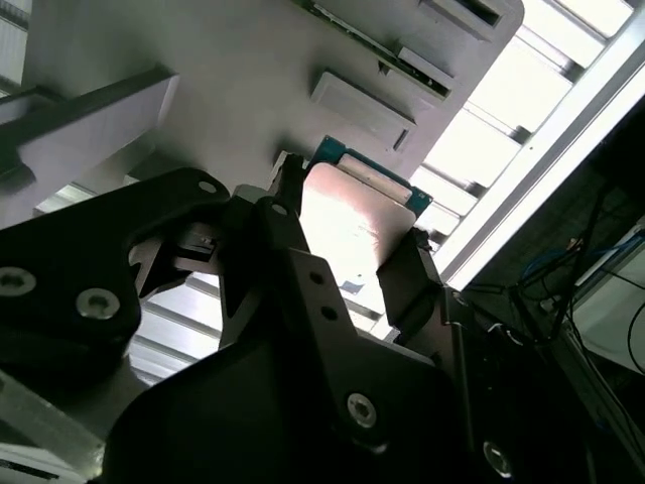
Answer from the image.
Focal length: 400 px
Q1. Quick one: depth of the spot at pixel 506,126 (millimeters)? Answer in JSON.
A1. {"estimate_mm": 229}

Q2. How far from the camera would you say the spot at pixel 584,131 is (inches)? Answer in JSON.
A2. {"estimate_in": 9}

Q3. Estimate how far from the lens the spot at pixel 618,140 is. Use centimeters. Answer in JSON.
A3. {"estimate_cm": 104}

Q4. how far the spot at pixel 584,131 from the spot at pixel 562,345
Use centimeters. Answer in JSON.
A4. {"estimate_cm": 99}

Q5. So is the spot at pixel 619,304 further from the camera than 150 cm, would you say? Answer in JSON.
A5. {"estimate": false}

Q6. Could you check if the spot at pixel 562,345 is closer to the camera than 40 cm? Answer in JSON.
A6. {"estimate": false}

